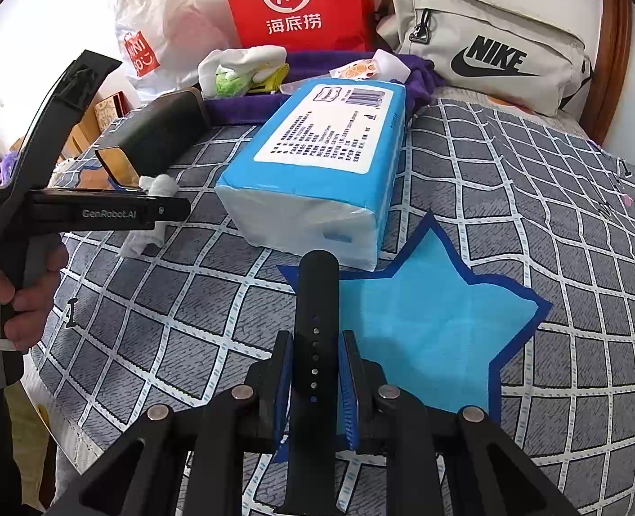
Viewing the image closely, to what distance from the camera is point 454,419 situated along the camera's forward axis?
65 millimetres

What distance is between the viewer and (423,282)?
0.495 feet

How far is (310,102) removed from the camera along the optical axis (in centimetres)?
18.0

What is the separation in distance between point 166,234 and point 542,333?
27.7 centimetres

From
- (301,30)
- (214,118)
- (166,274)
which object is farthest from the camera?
(301,30)

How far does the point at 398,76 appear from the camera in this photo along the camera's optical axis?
24.9cm

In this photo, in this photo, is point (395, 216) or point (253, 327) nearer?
point (253, 327)

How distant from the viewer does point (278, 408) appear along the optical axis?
73 millimetres

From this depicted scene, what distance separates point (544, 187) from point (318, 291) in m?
0.23

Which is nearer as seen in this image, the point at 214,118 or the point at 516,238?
the point at 516,238

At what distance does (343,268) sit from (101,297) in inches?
7.66

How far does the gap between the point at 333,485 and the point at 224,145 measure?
0.991ft

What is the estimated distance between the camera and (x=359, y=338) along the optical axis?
137mm

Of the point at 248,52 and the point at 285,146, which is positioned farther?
the point at 248,52

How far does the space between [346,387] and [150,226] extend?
0.15 meters

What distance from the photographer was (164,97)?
0.858 ft

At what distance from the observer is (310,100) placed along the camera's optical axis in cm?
18.3

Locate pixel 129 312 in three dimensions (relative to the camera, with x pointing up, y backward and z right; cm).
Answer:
(-3.8, -16.4, -13.6)

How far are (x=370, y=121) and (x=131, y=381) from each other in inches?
8.83

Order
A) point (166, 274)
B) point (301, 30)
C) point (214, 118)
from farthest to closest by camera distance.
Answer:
point (301, 30), point (214, 118), point (166, 274)

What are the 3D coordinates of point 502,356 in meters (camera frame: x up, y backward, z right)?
(-0.051, -0.116, 0.098)

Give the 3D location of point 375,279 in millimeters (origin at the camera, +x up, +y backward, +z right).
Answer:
(-12, -156, 33)

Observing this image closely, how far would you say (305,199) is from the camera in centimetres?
12.9
